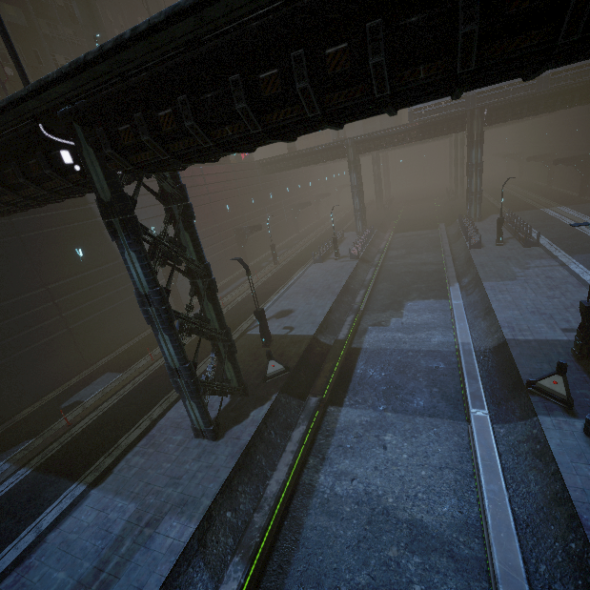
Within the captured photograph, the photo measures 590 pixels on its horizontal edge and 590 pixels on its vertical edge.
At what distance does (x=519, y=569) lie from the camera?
7.15 metres

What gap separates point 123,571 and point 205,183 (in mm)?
31124

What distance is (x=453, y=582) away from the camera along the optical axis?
7717 mm

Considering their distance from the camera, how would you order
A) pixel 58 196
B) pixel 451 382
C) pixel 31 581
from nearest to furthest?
1. pixel 31 581
2. pixel 58 196
3. pixel 451 382

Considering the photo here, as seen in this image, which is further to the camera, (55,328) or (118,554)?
(55,328)

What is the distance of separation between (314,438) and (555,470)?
7977mm

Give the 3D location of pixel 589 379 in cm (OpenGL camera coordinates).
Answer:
(1118, -322, -1146)

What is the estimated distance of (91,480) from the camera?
11.7m

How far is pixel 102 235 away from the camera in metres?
22.2

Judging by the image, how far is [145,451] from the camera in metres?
12.6

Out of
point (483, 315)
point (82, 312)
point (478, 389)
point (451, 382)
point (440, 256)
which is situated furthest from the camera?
point (440, 256)

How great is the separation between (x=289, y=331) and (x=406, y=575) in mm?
13409

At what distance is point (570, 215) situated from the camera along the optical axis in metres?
31.2

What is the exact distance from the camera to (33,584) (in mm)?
8674

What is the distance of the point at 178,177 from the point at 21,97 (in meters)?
4.46

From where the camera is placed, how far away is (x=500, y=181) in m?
62.8

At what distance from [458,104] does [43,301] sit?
1585 inches

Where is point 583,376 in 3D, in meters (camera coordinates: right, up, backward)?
(11.18, -3.13, -11.68)

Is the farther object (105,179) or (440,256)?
(440,256)

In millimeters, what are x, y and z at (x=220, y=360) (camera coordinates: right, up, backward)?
(-3440, -3041, -14113)

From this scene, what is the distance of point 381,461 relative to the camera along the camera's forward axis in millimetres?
11237

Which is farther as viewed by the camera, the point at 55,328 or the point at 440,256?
the point at 440,256

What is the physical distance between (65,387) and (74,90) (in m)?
18.0
